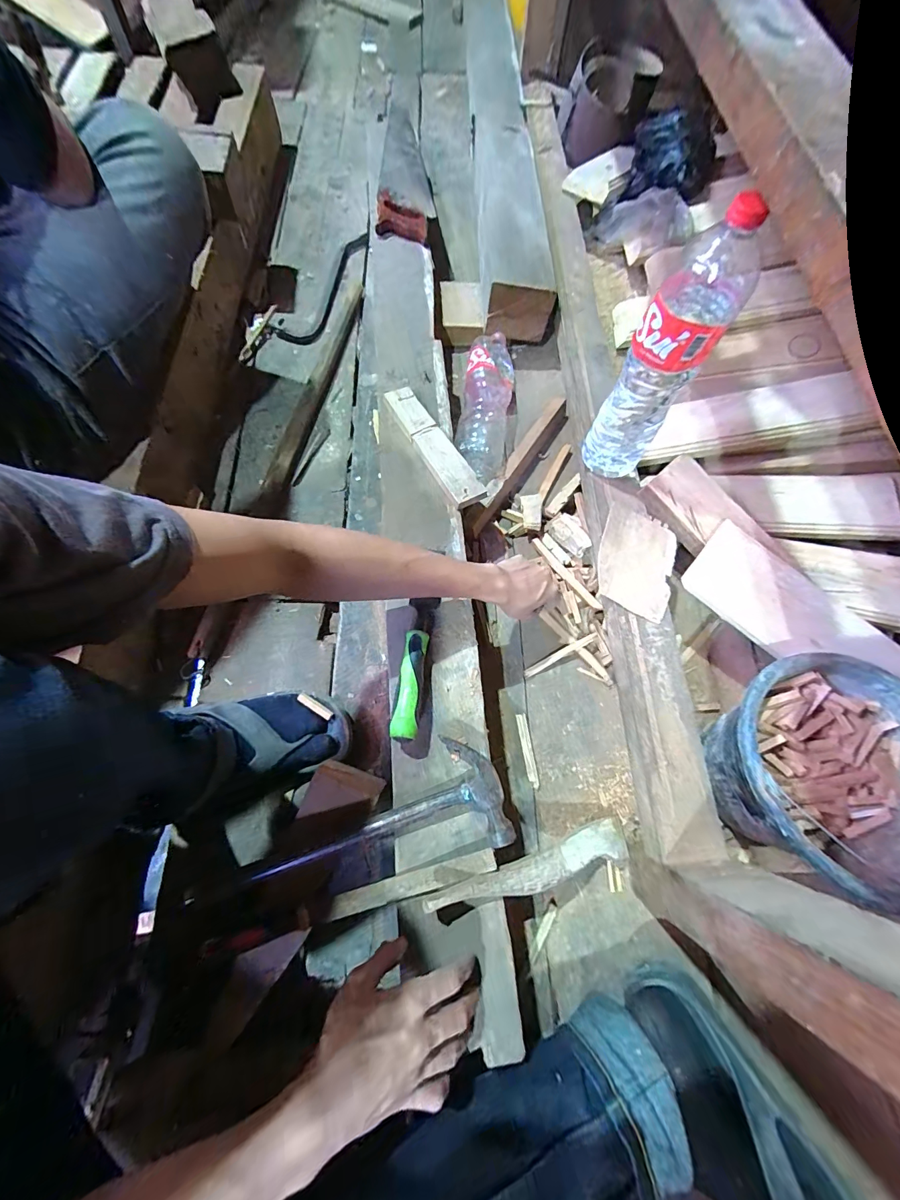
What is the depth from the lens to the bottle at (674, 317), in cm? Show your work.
Opposite edges: (764, 201), (587, 468)
Actual size across the view ~ 39.0 cm
Size in the image = sqrt((764 - 587)**2 + (468 - 201)**2) = 320 px
Focal length ~ 400 px
Depth = focal length * actual size / size in the image = 400 * 39.0 / 320 = 48.8 cm
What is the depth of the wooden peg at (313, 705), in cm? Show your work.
Opposite edges: (298, 694), (332, 717)
Actual size across the view ~ 5.6 cm
Size in the image = sqrt((332 - 298)**2 + (717 - 694)**2) = 41 px
Depth = focal length * actual size / size in the image = 400 * 5.6 / 41 = 54.6 cm
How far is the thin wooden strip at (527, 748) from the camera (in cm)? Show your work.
Opposite edges: (520, 714), (536, 791)
Actual size across the view ~ 11.3 cm
Size in the image = sqrt((536 - 520)**2 + (791 - 714)**2) = 79 px
Depth = focal length * actual size / size in the image = 400 * 11.3 / 79 = 57.2 cm
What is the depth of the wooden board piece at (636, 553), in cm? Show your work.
Opposite edges: (633, 499), (634, 615)
Actual size across the view ~ 16.3 cm
Size in the image = sqrt((634 - 633)**2 + (615 - 499)**2) = 116 px
Depth = focal length * actual size / size in the image = 400 * 16.3 / 116 = 56.2 cm
